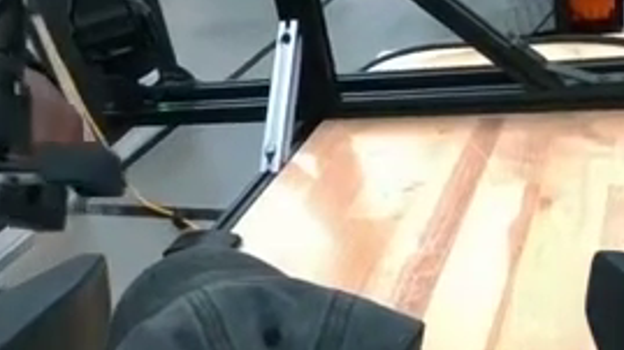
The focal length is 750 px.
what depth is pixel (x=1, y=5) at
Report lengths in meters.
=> 0.413
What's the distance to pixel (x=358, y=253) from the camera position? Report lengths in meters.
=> 0.550
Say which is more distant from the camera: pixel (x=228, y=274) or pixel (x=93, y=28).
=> pixel (x=93, y=28)
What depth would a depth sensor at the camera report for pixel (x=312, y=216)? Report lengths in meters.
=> 0.612
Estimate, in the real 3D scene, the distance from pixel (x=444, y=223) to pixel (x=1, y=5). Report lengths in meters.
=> 0.337
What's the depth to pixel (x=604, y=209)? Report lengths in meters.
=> 0.532
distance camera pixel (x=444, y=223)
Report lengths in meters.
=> 0.561
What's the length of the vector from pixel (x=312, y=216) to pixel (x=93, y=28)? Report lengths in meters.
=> 0.379
